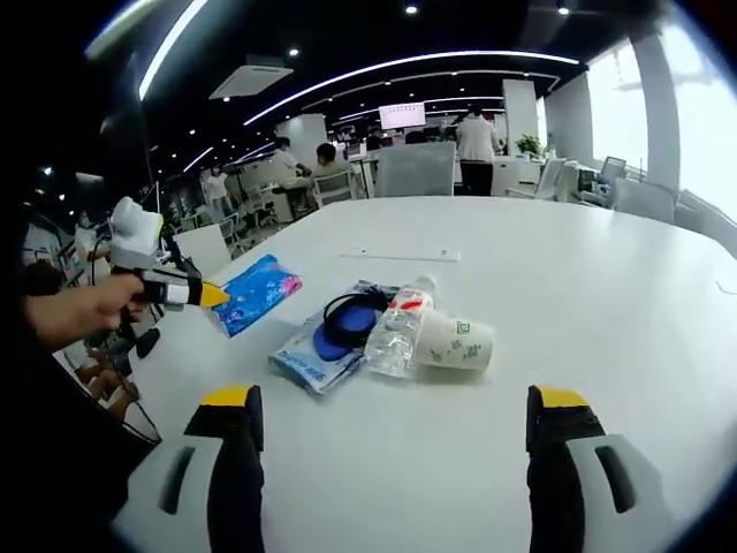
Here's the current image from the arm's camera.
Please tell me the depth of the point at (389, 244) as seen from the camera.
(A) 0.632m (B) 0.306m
(A)
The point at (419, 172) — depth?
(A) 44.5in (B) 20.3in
(A)
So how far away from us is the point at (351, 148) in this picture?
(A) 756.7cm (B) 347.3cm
(B)
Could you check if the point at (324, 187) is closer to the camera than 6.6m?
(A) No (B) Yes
(B)
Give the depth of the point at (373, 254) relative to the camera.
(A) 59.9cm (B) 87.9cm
(A)
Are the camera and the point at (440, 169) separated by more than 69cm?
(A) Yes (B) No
(A)
